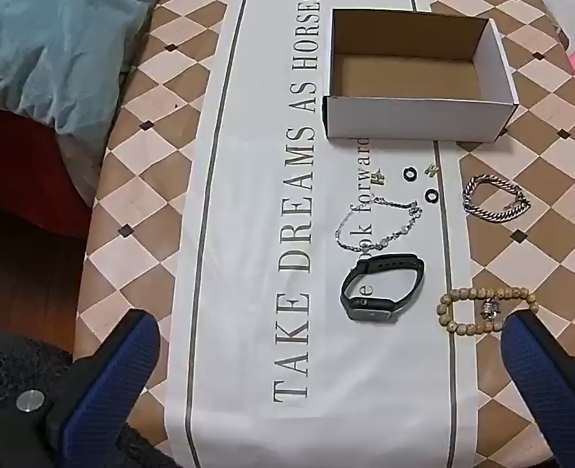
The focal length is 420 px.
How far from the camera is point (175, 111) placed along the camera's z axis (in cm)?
43.8

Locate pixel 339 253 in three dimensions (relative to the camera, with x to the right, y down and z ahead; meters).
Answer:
(0.046, 0.018, 0.370)

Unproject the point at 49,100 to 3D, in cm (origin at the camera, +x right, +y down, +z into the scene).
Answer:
(-26.3, -13.6, 38.3)

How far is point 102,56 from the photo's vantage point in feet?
1.309

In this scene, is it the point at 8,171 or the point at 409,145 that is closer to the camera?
the point at 409,145

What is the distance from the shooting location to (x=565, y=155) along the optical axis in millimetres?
375

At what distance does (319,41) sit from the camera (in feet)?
1.491

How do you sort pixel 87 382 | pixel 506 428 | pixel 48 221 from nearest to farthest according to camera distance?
pixel 87 382, pixel 506 428, pixel 48 221

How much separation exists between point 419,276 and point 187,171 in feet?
0.808

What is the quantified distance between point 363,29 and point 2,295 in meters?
1.006

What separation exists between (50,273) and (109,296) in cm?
63.3

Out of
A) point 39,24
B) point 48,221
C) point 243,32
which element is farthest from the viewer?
point 48,221

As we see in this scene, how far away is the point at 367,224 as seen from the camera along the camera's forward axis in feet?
1.233

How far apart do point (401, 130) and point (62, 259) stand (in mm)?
831

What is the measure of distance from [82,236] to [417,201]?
0.559 meters

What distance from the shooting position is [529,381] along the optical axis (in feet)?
0.297

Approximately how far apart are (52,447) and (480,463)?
358 mm

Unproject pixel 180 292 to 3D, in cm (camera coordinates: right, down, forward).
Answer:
(-9.9, 5.4, 37.2)

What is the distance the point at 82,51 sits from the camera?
0.379 meters

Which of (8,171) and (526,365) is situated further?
(8,171)

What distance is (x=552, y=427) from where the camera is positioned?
7.7 cm

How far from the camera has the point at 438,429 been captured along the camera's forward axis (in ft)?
1.014

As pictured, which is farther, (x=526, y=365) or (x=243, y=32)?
(x=243, y=32)
